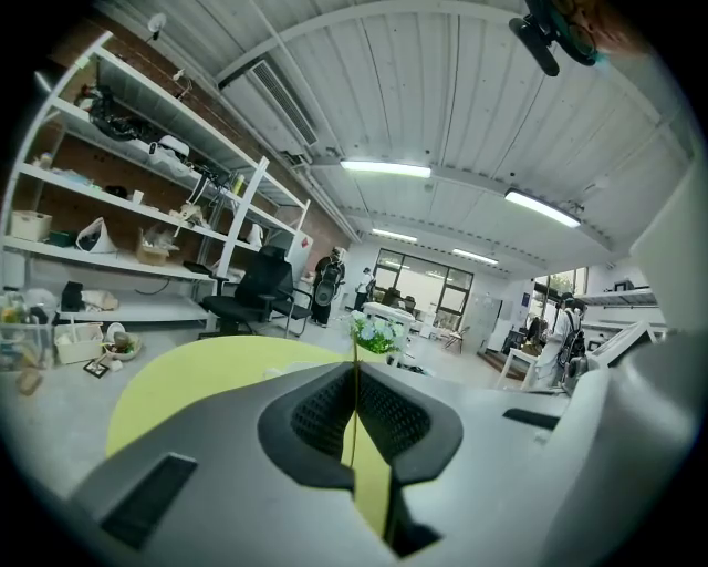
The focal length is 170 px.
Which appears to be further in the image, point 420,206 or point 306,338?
point 420,206

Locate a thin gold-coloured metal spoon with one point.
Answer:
(356, 379)

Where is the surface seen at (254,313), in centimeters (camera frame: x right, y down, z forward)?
(-91.0, 31.4, 141.5)

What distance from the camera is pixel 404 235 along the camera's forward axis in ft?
15.61

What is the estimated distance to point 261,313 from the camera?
4.772 ft

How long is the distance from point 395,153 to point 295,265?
2439mm

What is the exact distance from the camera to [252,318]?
53.96 inches

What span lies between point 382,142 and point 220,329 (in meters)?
3.30

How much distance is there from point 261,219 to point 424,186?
2.83m

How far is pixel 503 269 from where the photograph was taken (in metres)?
4.64

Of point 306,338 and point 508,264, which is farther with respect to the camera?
point 508,264

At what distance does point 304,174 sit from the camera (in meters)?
2.84

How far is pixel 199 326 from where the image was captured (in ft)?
5.11

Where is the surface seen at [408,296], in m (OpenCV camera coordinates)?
(1.834, 0.529, 5.344)

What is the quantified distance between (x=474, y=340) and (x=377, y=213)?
5.18 meters

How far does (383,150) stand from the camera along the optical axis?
2.18 meters

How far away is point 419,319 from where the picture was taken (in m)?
5.38

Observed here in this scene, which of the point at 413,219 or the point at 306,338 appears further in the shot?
the point at 413,219
